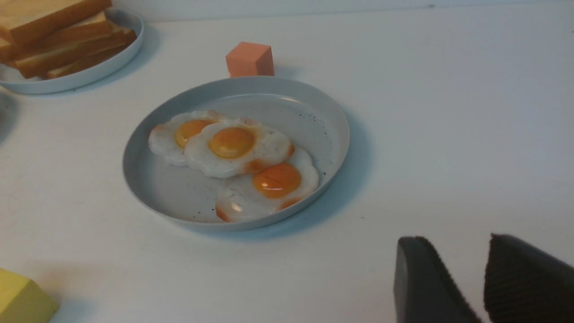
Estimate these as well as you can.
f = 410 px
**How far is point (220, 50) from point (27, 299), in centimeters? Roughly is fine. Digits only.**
34

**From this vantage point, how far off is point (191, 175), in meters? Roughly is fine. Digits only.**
0.33

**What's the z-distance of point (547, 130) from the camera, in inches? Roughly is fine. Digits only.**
13

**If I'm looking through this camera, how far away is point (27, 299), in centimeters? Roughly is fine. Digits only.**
24

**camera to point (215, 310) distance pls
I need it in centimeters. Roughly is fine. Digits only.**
25

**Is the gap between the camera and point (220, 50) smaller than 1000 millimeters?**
Yes.

